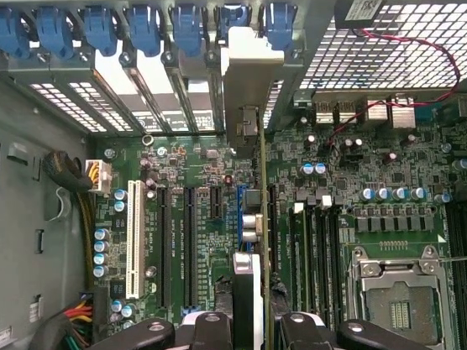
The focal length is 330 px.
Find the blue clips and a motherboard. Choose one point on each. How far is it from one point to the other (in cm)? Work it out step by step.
Blue clips: pixel (187, 23), depth ≈ 16.3 cm
Motherboard: pixel (368, 171), depth ≈ 29.9 cm
Offset across the image ≈ 15.9 cm
Depth offset = 29.9 - 16.3 = 13.6 cm
Straight-line distance = √(offset across the image² + depth offset²) = √(15.9² + 13.6²) = 20.9 cm
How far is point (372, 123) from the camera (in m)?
0.285
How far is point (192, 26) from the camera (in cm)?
16.5
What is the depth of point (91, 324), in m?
0.254
